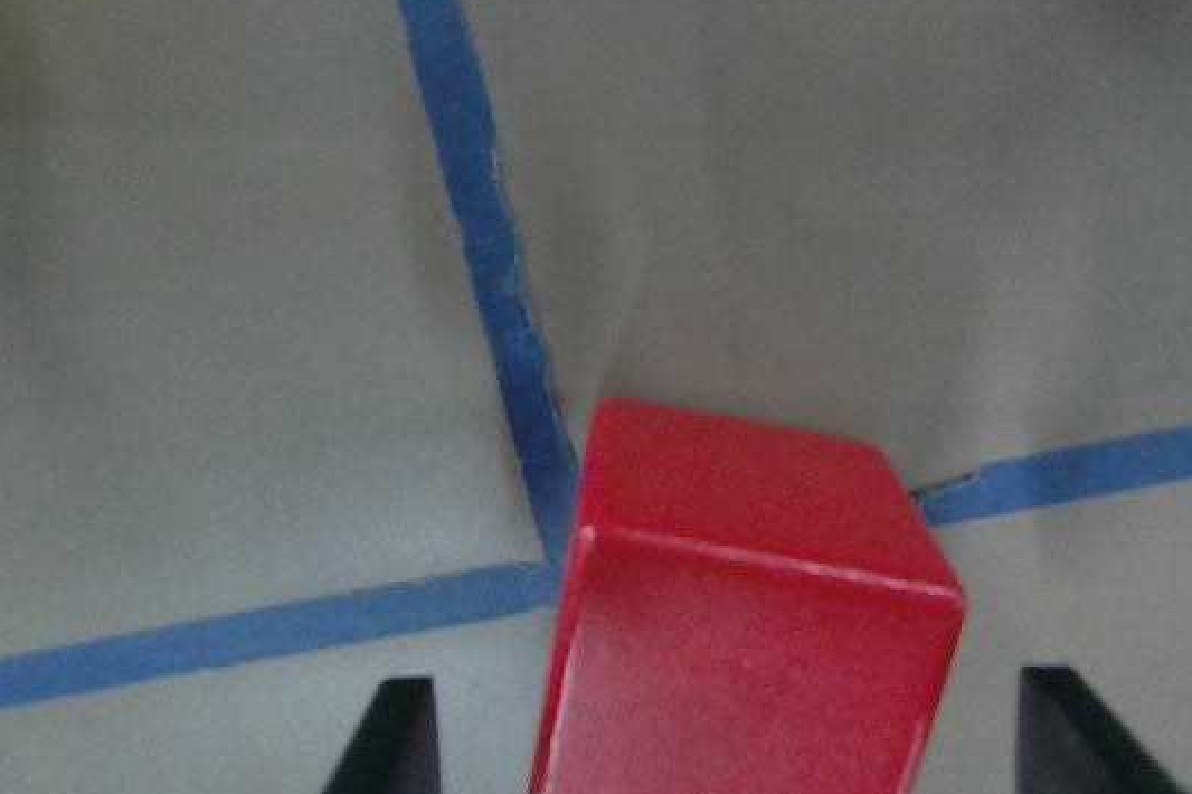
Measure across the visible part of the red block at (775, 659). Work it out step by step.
Physical size ≈ 4.9 cm
Edge pixels: (557, 622), (942, 689)
Size in pixels = √((942 - 557)² + (689 - 622)²) = 391 px
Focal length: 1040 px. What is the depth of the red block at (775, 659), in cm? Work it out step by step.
Depth = focal length × physical size / size in pixels = 1040 × 4.9 / 391 = 13.0 cm
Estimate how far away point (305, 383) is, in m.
0.173
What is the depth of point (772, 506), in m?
0.143
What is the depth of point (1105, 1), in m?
0.155
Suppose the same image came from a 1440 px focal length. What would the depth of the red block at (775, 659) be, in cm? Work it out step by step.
Depth = focal length × physical size / size in pixels = 1440 × 4.9 / 391 = 18.0 cm
